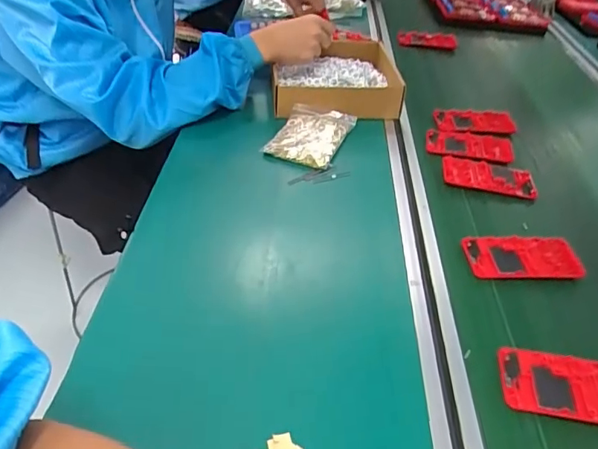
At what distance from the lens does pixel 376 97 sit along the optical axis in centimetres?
79.7

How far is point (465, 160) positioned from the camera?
71.4 cm

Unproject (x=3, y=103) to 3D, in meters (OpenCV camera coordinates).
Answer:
(-0.517, -0.211, 0.885)

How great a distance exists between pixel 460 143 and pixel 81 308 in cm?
121.8

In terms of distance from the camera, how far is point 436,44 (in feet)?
3.765

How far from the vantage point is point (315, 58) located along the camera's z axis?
2.725 ft

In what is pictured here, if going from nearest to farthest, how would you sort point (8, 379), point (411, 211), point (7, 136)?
point (8, 379), point (411, 211), point (7, 136)

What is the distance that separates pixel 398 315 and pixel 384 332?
1.50 inches

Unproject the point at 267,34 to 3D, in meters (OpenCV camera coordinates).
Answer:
(-0.052, -0.315, 0.839)

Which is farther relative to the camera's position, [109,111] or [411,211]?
[109,111]

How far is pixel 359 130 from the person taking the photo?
0.779 metres

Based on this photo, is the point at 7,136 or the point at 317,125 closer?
the point at 317,125

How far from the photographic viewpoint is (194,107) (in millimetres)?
737

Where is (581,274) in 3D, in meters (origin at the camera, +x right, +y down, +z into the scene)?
(0.308, 0.055, 0.553)

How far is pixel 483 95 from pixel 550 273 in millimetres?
630

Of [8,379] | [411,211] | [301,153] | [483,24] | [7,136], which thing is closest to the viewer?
[8,379]

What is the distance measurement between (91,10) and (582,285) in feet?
2.456

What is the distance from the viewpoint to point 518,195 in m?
0.669

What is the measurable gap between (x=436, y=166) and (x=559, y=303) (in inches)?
9.73

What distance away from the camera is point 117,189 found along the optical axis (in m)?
0.915

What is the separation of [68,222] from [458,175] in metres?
1.115

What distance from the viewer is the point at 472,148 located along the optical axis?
2.447 feet

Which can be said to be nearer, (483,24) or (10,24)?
(10,24)
